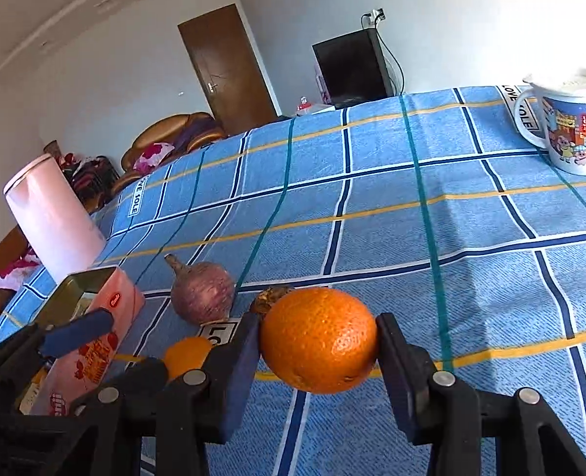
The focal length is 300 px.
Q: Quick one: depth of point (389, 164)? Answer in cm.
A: 31.7
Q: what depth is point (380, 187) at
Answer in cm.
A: 29.4
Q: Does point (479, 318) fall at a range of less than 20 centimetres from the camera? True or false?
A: true
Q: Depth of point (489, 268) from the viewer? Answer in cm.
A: 15.9
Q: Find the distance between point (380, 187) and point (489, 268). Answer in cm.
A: 15.6
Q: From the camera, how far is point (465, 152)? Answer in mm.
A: 285
